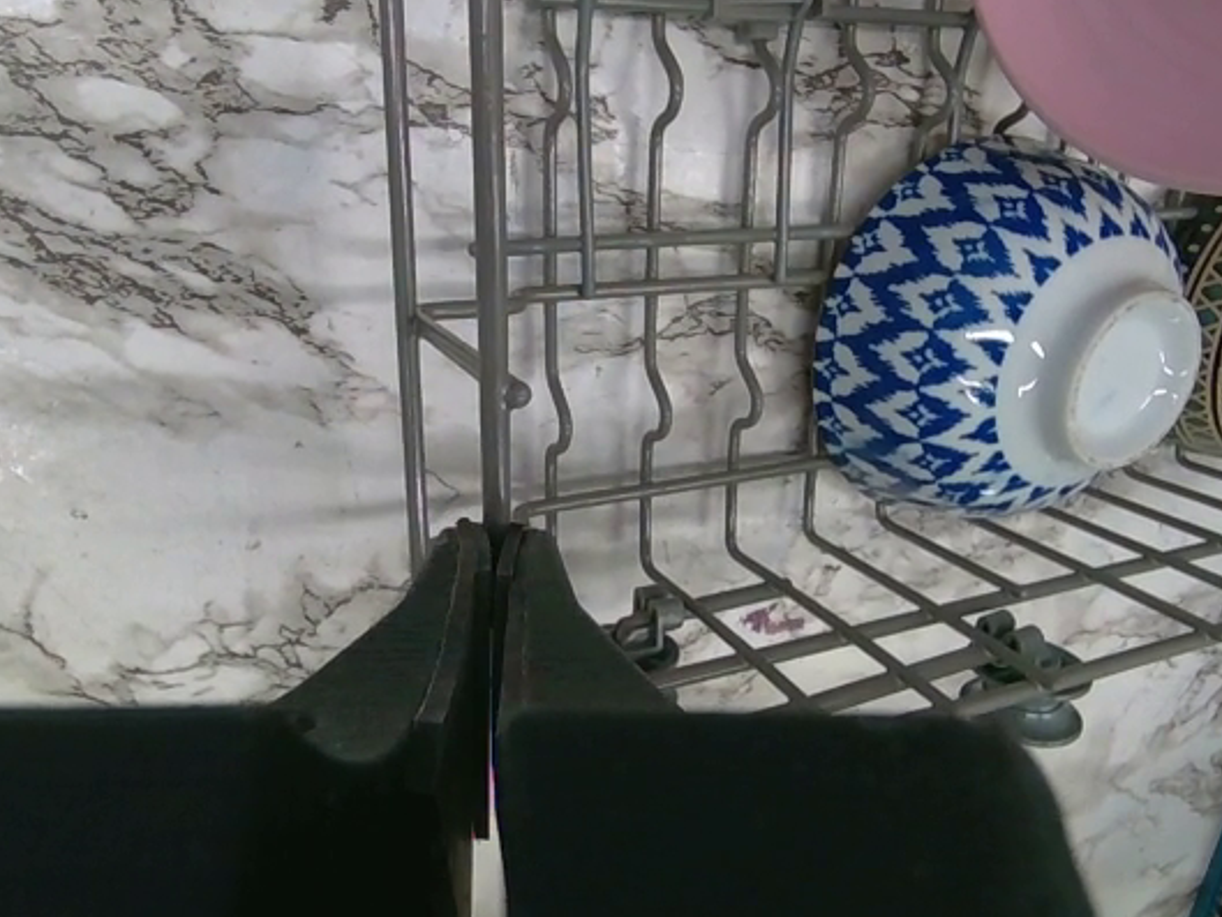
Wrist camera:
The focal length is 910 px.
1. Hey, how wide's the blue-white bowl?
9.7 centimeters
